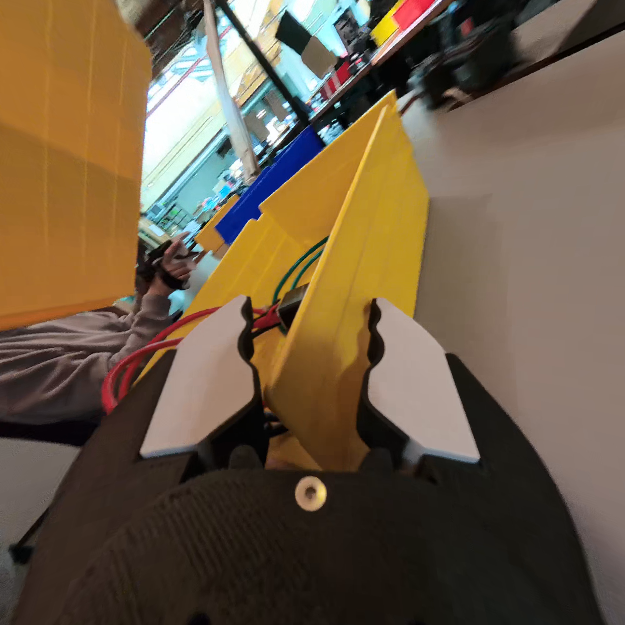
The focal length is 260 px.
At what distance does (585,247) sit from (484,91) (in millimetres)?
329

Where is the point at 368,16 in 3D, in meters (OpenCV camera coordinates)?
(0.433, -2.294, 2.032)

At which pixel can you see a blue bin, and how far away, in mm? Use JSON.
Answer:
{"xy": [270, 182], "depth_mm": 554}

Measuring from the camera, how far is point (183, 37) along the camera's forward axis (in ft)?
15.544

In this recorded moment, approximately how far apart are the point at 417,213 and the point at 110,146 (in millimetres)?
282

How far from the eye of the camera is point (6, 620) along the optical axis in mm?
220

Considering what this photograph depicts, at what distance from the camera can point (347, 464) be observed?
118 mm

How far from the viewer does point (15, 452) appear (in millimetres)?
2673

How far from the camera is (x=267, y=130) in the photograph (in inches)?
131.34

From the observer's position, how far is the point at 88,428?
0.706 m

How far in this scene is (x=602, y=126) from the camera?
0.186 m

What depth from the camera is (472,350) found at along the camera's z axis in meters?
0.154

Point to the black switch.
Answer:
(294, 301)

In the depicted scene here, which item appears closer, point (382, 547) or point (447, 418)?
point (382, 547)

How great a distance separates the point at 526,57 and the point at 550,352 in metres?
0.411

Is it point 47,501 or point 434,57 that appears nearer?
point 434,57

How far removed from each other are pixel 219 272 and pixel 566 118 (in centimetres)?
34.5

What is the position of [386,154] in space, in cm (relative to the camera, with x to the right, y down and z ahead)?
(5.6, -11.8, 19.6)

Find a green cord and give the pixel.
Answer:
(288, 273)

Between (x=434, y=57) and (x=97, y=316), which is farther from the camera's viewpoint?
(x=97, y=316)
